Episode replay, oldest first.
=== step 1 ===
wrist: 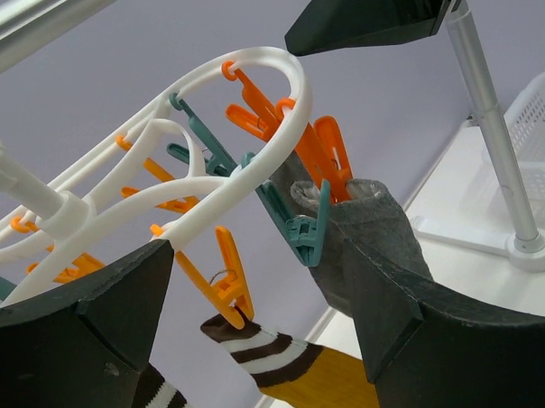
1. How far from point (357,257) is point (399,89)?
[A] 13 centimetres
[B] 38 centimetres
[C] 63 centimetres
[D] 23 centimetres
C
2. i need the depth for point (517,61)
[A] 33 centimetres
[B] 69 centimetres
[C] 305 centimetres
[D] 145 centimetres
B
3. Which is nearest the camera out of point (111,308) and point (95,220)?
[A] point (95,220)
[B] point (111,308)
B
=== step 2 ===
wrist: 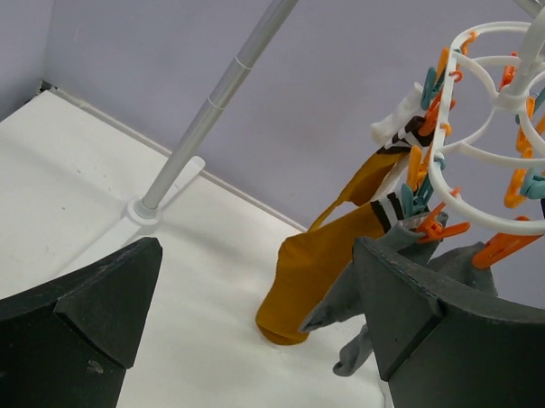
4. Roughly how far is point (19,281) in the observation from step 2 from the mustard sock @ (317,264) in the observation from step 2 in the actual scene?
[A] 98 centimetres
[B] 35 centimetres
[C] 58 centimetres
B
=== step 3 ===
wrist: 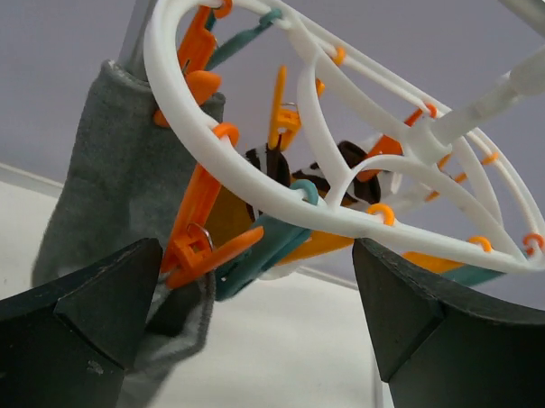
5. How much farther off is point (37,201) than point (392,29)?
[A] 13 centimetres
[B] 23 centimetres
A
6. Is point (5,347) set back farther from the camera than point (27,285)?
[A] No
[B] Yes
A
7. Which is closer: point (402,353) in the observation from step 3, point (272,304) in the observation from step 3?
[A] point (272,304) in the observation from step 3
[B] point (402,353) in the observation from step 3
B
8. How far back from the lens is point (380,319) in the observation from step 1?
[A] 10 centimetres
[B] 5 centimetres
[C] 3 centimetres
A
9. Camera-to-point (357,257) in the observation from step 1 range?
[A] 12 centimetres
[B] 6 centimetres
A
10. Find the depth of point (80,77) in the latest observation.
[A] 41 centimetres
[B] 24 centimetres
A
